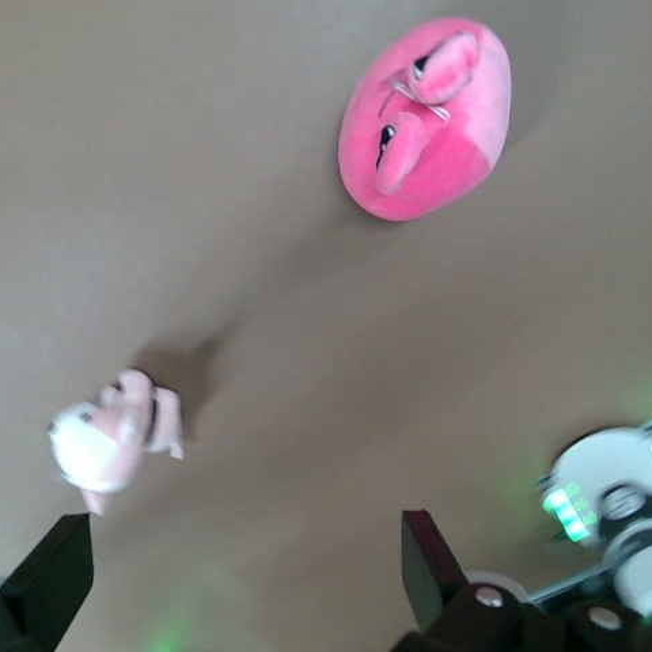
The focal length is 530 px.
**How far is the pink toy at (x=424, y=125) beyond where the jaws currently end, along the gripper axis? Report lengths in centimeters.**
28.5 centimeters forward.

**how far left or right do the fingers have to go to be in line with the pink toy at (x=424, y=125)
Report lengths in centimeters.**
13.0 centimeters right or so.

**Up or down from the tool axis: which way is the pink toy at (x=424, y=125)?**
You'd move up.

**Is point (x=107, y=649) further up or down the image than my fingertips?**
Point (x=107, y=649) is further down in the image.

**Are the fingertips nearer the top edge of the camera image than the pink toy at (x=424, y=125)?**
No.

